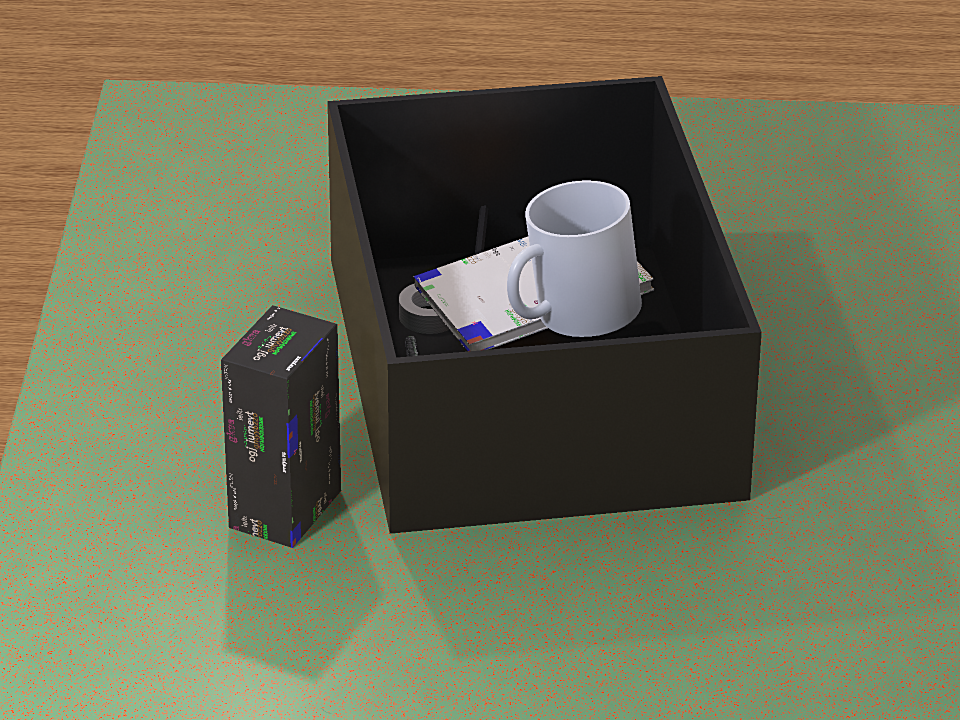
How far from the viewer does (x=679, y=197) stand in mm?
2909

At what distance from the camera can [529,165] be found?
3.006m

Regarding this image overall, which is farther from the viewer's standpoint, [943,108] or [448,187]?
[943,108]

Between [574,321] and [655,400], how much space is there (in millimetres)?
118

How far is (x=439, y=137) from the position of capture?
117.06 inches

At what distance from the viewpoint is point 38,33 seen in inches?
183.45

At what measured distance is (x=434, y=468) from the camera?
8.823 ft

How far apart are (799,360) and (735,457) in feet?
0.714

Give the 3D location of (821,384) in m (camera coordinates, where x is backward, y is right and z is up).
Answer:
(-2.893, 0.295, -0.021)

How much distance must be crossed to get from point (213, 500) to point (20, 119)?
181.7 cm

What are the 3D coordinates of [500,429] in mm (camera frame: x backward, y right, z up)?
(-2677, 16, -56)

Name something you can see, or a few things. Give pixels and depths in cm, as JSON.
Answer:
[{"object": "box", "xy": [282, 425], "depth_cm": 263.5}]

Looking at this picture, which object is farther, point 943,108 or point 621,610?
point 943,108

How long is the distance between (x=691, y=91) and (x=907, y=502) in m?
1.851

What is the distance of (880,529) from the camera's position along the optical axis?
2730 mm

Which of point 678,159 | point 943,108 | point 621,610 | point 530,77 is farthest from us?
point 530,77

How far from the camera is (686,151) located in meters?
2.879

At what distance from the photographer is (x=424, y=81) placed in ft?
14.965
